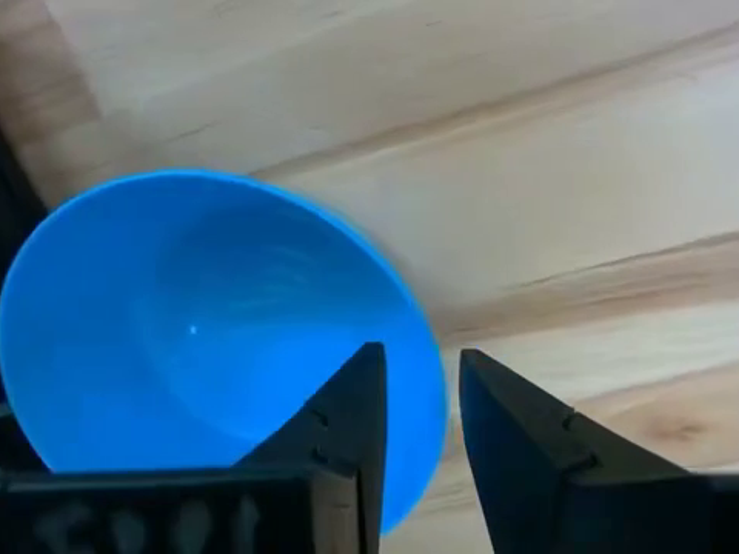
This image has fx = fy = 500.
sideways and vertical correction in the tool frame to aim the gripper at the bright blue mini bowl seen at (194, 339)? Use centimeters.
left 7 / down 2
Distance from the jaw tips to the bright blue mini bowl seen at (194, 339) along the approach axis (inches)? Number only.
2
